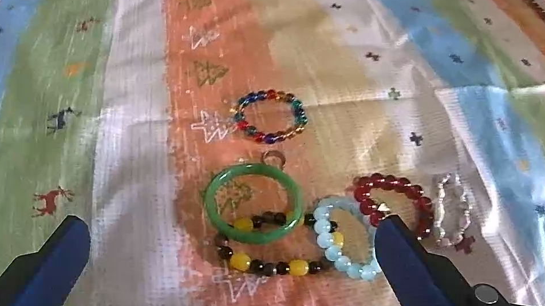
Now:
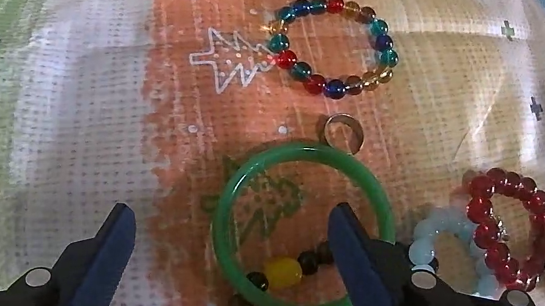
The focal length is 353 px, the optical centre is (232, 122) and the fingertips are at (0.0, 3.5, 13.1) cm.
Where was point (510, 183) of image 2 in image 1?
[387, 181]
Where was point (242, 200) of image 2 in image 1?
[220, 193]
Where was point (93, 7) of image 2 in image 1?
[135, 98]
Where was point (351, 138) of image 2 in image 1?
[279, 162]
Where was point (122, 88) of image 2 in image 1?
[155, 140]
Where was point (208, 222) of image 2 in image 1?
[202, 202]
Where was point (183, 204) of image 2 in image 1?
[190, 193]
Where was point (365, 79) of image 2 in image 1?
[287, 132]
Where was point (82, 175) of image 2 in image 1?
[137, 180]
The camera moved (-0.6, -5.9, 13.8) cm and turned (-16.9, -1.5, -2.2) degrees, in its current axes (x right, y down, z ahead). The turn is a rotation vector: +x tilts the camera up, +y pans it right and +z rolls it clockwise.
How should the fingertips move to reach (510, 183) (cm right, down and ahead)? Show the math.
Same point in image 1: (387, 181)
Lens distortion: too large to triangulate
Depth ≈ 14.2 cm
Right of the camera ≈ 14.8 cm
Down from the camera ≈ 3.3 cm
From the fingertips = (right, down, depth) - fingertips = (14.8, 3.3, 14.2) - (0.0, 3.5, 13.1) = (14.8, -0.2, 1.1) cm
Between the fingers? no
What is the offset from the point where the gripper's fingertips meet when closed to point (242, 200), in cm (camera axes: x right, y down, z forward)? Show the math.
Same point in image 1: (220, 193)
Lens distortion: small
Corrected for the turn = (220, 193) rotated by (16.9, 1.5, 2.2) degrees = (229, 88)
Parallax in y = 88 - 200 = -112 px
Pixels from centre = 88 - 122 = -34 px
Depth = (focal length * move down - pixels from centre * move ahead) / parallax = (353 * (-5.9) - (-34) * 13.8) / (-112) = (-2082.7 - (-469.2)) / (-112) = -1613.5 / (-112) = 14.4 cm
Right of the camera = (x - centre x) * depth / focal length = (242 - 232) * 14.4 / 353 = 0.4 cm
Down from the camera = (y - centre y) * depth / focal length = (200 - 122) * 14.4 / 353 = 3.2 cm
From the fingertips = (right, down, depth) - fingertips = (0.4, 3.2, 14.4) - (0.0, 3.5, 13.1) = (0.4, -0.3, 1.3) cm
Between the fingers? maybe
